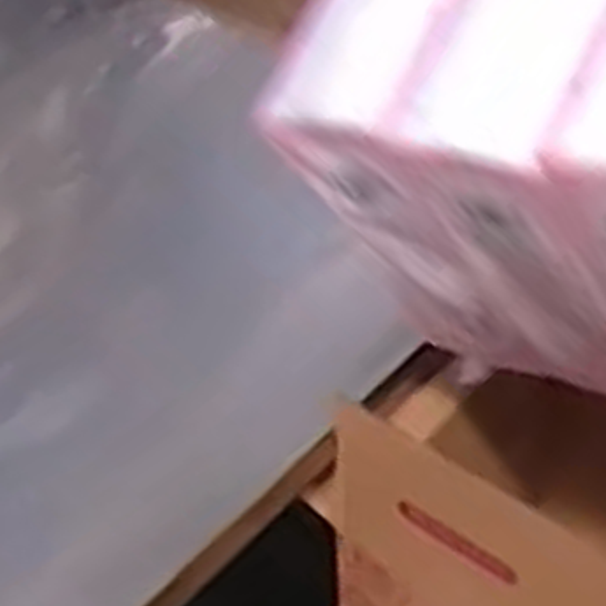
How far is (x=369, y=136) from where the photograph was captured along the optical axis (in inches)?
24.29

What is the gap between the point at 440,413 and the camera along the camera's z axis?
3.014 ft

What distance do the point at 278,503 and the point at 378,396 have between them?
119mm

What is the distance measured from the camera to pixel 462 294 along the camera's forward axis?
72.9 centimetres

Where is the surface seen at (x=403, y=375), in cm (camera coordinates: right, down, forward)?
(6.6, 4.8, 90.1)

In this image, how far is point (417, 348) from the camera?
2.922ft

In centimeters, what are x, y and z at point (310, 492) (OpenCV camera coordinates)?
(0.4, 11.9, 84.9)

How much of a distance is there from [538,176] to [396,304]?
32.7 centimetres

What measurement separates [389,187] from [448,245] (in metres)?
0.05

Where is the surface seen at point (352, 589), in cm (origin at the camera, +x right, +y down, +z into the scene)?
(3.2, 18.8, 88.7)

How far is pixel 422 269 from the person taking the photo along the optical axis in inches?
28.18

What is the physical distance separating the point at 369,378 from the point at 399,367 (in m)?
0.02

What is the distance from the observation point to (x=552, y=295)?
0.68m

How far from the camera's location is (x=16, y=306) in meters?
1.11

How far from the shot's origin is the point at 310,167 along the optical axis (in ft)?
2.17

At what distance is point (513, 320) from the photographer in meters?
0.73
